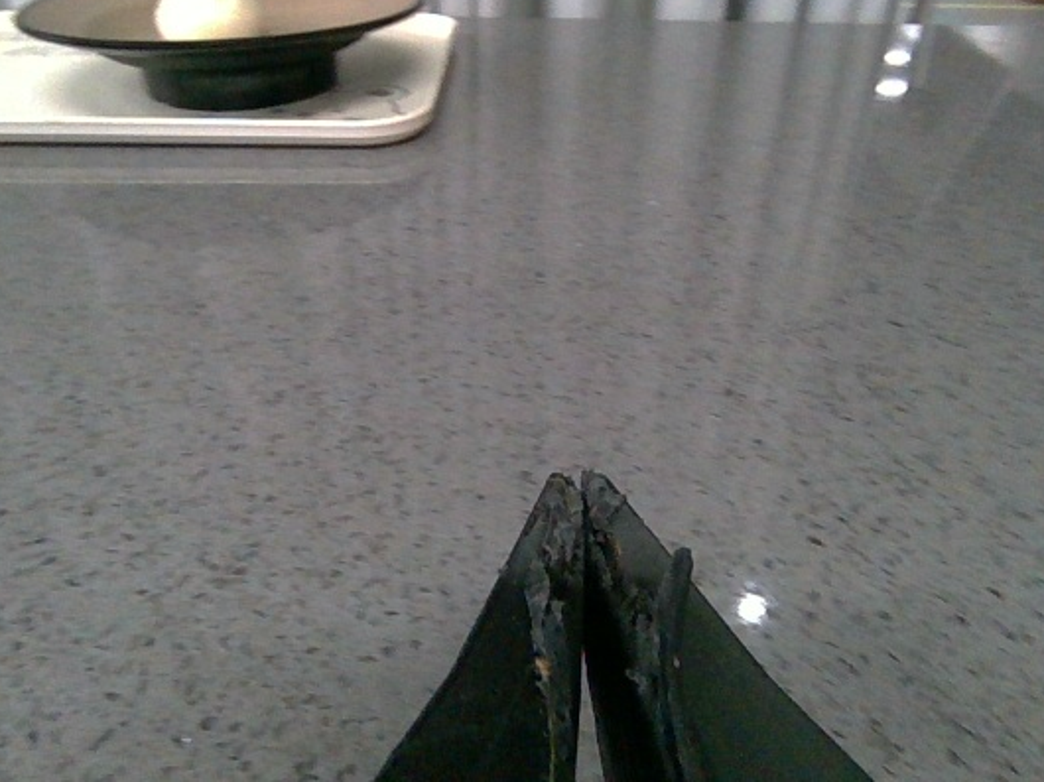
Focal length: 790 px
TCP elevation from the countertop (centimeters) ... 6
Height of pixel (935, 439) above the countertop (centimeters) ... 0
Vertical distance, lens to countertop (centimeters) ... 14
